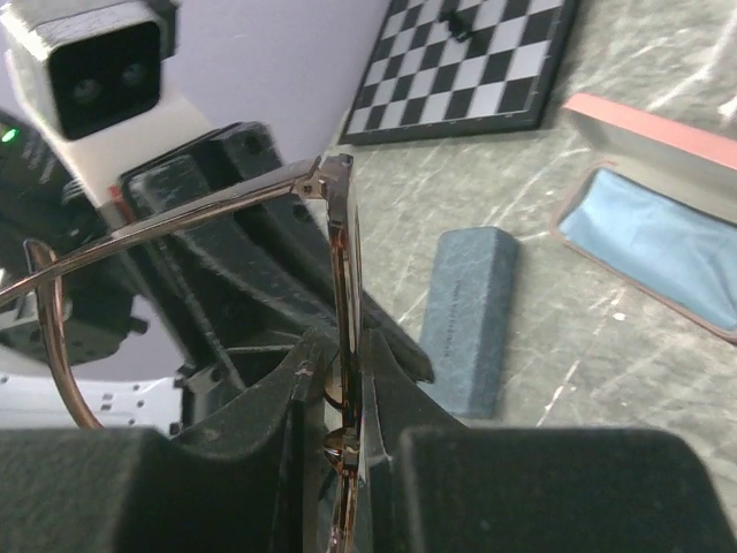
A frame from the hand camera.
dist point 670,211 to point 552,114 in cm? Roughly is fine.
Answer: ~16 centimetres
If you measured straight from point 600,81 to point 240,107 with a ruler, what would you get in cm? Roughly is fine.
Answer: ~48 centimetres
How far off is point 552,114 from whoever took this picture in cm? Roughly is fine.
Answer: ~46 centimetres
